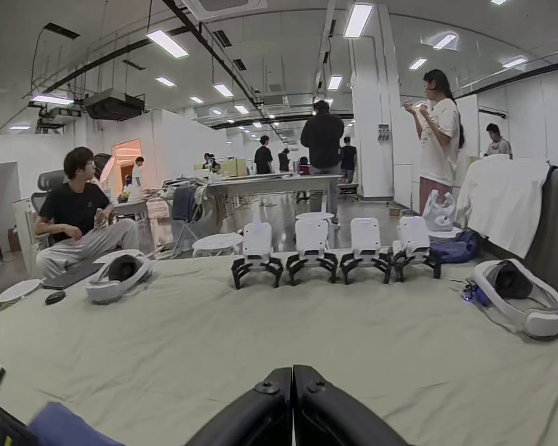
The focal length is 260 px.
**whether the surface at (362,143) is farther from the viewer than the surface at (425,348)
a. Yes b. No**
a

**Tell me the distance from the viewpoint to the surface at (388,66).
a. 523 centimetres b. 242 centimetres**
a

**Estimate the extra distance from the camera to the surface at (450,233) compared with the surface at (447,260).
a. 18 centimetres b. 30 centimetres c. 50 centimetres**
c

**What's the depth of the surface at (507,210) in this frame?
a. 60 centimetres b. 27 centimetres**
a

